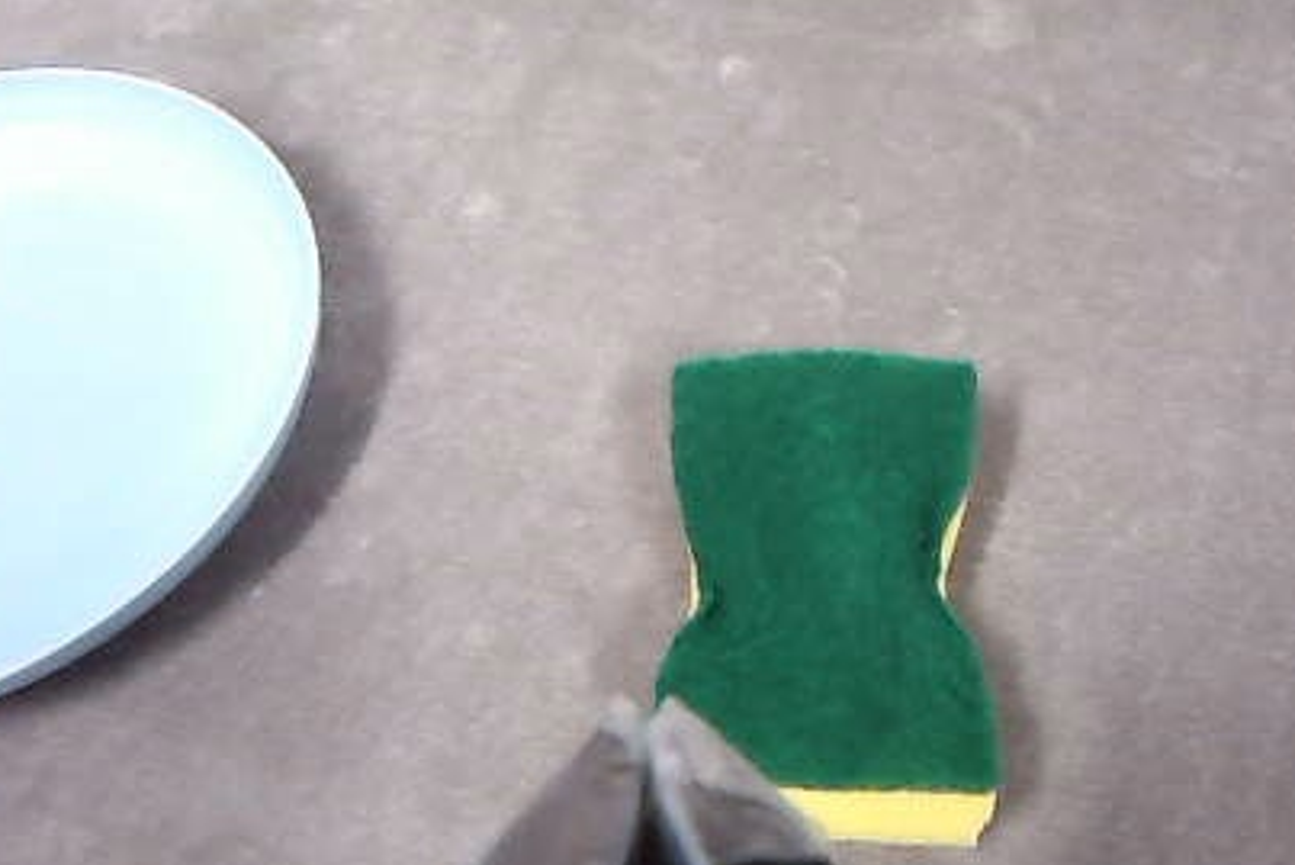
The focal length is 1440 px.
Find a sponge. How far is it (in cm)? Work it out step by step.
Location: (821, 651)
Opposite edges: (829, 352), (829, 834)
Span in pixels = 834 - 352 = 482 px
Physical span ~ 10.1 cm
Depth = focal length * physical span / span in pixels = 1440 * 10.1 / 482 = 30.2 cm
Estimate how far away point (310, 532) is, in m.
0.346
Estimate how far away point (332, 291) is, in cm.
38.6
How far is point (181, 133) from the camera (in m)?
0.391
